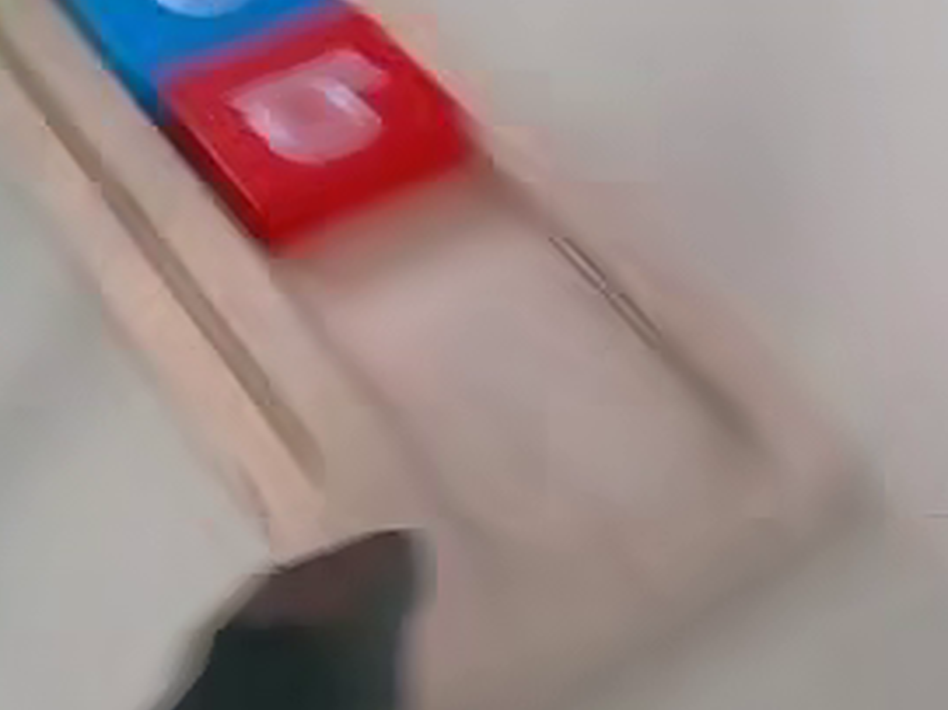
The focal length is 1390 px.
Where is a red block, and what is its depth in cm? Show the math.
Pixel: (323, 120)
Opposite edges: (205, 167), (428, 73)
Size in pixels = √((428 − 205)² + (167 − 73)²) = 242 px
True size ≈ 3.2 cm
Distance from the camera = focal length × true size / size in pixels = 1390 × 3.2 / 242 = 18.4 cm
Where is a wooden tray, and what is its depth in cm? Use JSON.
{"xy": [463, 365], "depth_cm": 16.8}
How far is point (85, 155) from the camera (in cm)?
18.5
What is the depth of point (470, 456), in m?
0.160
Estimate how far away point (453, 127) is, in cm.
18.4
